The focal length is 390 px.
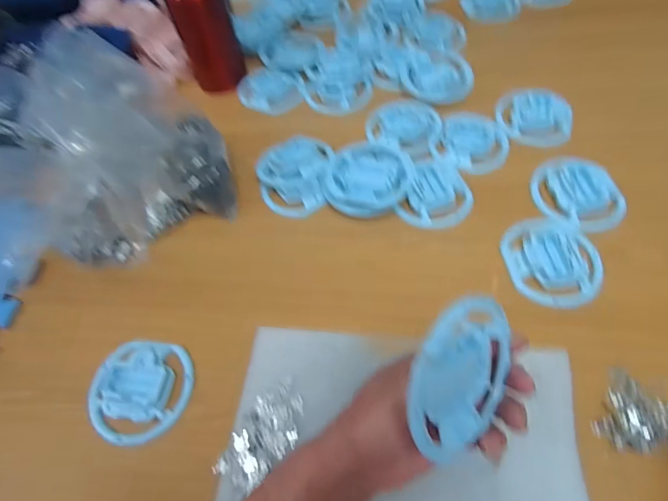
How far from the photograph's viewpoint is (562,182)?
18.89 inches

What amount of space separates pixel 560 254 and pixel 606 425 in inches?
6.72

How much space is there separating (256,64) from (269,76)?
53 millimetres

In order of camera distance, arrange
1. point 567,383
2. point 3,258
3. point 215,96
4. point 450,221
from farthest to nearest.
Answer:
point 3,258 → point 215,96 → point 450,221 → point 567,383

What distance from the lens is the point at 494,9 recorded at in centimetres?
72.0

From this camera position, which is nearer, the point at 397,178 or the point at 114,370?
the point at 114,370

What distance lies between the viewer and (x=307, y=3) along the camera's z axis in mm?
728

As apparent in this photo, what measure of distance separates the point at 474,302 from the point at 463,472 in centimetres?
18.1

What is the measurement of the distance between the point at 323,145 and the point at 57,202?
34.2 cm

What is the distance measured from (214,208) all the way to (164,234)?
0.248 feet

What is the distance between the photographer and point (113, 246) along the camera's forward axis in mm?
491

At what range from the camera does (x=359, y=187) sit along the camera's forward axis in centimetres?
47.4

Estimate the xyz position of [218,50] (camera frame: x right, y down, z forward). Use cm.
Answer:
(-18.4, -31.7, 62.8)

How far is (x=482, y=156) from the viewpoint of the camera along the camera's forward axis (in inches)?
20.43

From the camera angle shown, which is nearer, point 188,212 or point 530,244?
point 530,244

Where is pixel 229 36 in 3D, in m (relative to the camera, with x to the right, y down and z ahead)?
(-0.164, -0.336, 0.618)

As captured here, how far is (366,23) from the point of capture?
2.295 ft

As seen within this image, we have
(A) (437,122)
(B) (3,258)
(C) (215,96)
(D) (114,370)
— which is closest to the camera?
(D) (114,370)

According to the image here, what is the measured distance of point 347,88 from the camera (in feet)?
1.99

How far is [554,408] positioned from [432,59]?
51.1 cm

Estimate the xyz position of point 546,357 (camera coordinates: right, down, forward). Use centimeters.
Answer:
(20.1, 10.2, 37.4)

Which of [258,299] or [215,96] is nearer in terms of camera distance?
[258,299]

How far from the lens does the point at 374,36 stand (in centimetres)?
67.7
